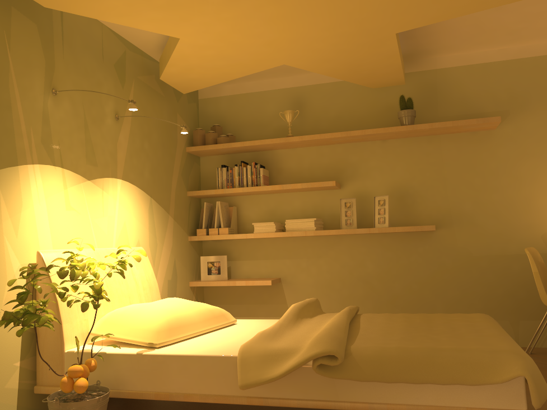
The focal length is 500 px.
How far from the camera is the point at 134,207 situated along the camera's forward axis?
11.7 ft

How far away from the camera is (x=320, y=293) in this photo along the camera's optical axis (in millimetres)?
4342

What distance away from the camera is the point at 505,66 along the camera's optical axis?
4044mm

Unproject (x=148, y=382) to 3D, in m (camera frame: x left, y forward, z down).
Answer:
(0.59, 2.34, 0.84)

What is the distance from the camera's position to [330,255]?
4.34m

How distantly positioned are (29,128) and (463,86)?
3.29 metres

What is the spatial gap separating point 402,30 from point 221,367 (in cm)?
222

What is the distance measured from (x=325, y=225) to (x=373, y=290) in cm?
69

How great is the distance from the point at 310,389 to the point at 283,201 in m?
2.50

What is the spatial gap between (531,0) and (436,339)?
2.40 metres

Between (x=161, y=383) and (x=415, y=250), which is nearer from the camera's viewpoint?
(x=161, y=383)

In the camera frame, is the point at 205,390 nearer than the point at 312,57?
Yes

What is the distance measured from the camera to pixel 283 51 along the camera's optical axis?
130 inches

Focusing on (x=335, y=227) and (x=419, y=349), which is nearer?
(x=419, y=349)

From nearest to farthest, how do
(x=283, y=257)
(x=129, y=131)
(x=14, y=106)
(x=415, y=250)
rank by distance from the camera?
(x=14, y=106)
(x=129, y=131)
(x=415, y=250)
(x=283, y=257)

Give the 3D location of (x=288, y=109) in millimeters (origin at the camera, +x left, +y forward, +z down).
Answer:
(-138, 4532, -874)

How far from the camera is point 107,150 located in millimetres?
3297

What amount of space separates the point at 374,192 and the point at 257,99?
4.54ft

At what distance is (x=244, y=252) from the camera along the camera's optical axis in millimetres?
4557

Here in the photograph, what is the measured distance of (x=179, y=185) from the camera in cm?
429

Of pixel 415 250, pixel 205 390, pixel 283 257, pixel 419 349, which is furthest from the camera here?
pixel 283 257

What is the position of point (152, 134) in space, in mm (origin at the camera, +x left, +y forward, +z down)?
(950, 3883, -552)

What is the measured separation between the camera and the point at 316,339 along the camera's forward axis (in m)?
2.12
